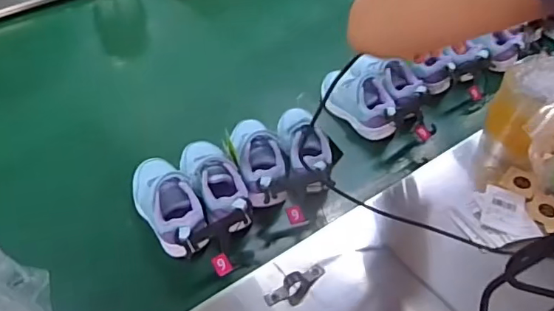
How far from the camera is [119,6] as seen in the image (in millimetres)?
1040

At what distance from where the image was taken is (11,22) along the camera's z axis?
0.985 metres

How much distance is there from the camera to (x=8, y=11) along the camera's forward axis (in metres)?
1.005

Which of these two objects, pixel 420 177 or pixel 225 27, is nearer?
pixel 225 27

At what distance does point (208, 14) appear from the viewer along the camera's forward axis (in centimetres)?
103.7

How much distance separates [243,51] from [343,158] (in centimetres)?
30.6

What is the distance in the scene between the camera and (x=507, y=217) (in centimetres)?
65.9

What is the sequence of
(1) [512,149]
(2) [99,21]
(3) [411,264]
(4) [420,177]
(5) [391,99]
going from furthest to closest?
(4) [420,177], (2) [99,21], (5) [391,99], (1) [512,149], (3) [411,264]

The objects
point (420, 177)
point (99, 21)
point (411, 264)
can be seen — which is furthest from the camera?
point (420, 177)

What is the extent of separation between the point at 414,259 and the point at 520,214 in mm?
156

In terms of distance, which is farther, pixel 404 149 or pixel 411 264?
pixel 404 149

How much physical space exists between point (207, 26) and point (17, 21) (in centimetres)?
36.6

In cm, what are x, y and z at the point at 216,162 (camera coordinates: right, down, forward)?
(-7.9, 0.9, 67.4)

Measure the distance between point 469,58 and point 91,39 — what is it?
2.252 feet

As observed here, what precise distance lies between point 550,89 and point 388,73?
24.2cm

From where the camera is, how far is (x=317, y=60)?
0.917 metres

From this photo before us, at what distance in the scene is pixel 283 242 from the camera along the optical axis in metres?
0.688

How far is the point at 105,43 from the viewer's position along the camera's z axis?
0.959 meters

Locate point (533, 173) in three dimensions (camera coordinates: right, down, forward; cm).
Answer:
(35.8, 2.5, 71.2)

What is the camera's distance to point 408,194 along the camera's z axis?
870 millimetres

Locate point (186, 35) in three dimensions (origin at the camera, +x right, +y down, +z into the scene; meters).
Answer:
(-0.176, -0.234, 0.991)

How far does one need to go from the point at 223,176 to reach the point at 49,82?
0.448m

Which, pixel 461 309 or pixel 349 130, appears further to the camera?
pixel 349 130
